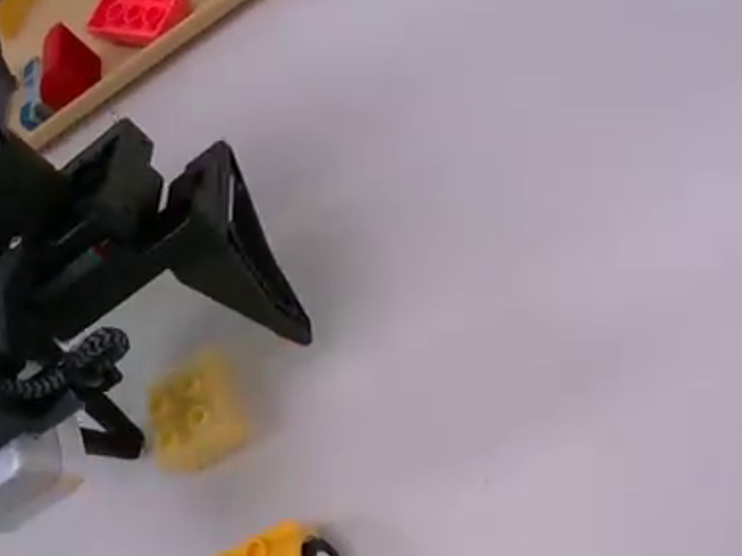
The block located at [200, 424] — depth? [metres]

From the lens, the block located at [200, 424] is about 0.317 m away.

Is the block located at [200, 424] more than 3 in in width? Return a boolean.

False

